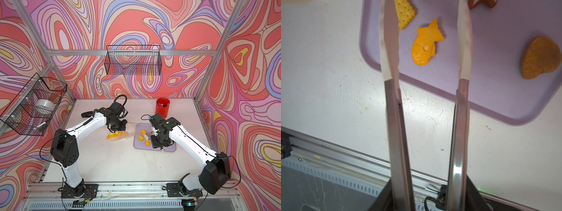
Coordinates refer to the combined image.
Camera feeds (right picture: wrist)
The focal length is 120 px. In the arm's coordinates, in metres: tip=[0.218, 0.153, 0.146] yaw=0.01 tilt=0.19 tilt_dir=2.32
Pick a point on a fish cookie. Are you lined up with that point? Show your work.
Fish cookie: at (424, 45)
Where the gripper would land: (441, 109)
Error right in the image ≈ -0.027 m
Error up in the image ≈ 0.103 m
Image right, in the arm's axes = (cos(yaw), sin(yaw)) = (cos(0.01), sin(0.01)) = (1.000, 0.010)
Image up, in the arm's axes = (-sin(yaw), cos(yaw)) = (-0.010, 1.000)
Move = error right × image right + error up × image up = -0.027 × (1.000, 0.010) + 0.103 × (-0.010, 1.000) = (-0.028, 0.103) m
New position = tip + move = (0.218, 0.153) + (-0.028, 0.103) = (0.190, 0.256) m
Length of the move = √((-0.028)² + 0.103²) = 0.107 m
Lined up (within 0.02 m)? 0.107 ≥ 0.02, so no
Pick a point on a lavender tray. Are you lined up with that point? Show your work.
Lavender tray: at (505, 91)
Where the gripper would land: (441, 109)
Error right in the image ≈ 0.107 m
Error up in the image ≈ 0.036 m
Image right, in the arm's axes = (cos(yaw), sin(yaw)) = (cos(0.01), sin(0.01)) = (1.000, 0.010)
Image up, in the arm's axes = (-sin(yaw), cos(yaw)) = (-0.010, 1.000)
Move = error right × image right + error up × image up = 0.107 × (1.000, 0.010) + 0.036 × (-0.010, 1.000) = (0.107, 0.037) m
New position = tip + move = (0.218, 0.153) + (0.107, 0.037) = (0.325, 0.190) m
Length of the move = √(0.107² + 0.037²) = 0.113 m
Lined up (within 0.02 m)? 0.113 ≥ 0.02, so no
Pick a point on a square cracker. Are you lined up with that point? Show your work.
Square cracker: at (404, 13)
Where the gripper would land: (441, 109)
Error right in the image ≈ -0.059 m
Error up in the image ≈ 0.145 m
Image right, in the arm's axes = (cos(yaw), sin(yaw)) = (cos(0.01), sin(0.01)) = (1.000, 0.010)
Image up, in the arm's axes = (-sin(yaw), cos(yaw)) = (-0.010, 1.000)
Move = error right × image right + error up × image up = -0.059 × (1.000, 0.010) + 0.145 × (-0.010, 1.000) = (-0.060, 0.144) m
New position = tip + move = (0.218, 0.153) + (-0.060, 0.144) = (0.158, 0.297) m
Length of the move = √((-0.060)² + 0.144²) = 0.156 m
Lined up (within 0.02 m)? 0.156 ≥ 0.02, so no
